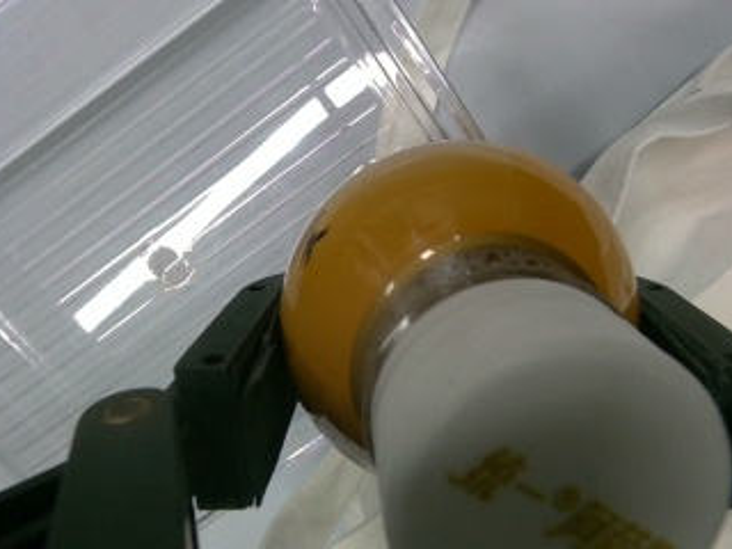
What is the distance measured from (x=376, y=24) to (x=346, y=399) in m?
0.18

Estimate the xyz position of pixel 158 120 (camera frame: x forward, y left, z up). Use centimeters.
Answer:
(21.3, 8.6, 6.5)

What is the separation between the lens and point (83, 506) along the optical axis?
0.177 ft

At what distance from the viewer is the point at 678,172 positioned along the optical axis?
6.38 inches

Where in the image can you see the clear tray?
(90, 172)

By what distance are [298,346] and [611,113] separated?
19.8 cm

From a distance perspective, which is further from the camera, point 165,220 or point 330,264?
point 165,220

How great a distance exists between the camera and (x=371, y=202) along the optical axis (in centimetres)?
7.7

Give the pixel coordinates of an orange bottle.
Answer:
(422, 264)

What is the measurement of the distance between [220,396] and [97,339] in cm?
18.9

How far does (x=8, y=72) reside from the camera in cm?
20.9

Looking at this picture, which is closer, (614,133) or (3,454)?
(614,133)

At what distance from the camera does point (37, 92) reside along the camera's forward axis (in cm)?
21.0

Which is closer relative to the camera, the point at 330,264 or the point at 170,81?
the point at 330,264

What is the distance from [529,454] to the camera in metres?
0.05

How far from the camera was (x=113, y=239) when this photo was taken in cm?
22.3

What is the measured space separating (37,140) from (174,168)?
0.06m

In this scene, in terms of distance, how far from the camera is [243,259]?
225mm

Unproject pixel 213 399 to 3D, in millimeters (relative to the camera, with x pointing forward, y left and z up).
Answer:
(72, 22, -18)
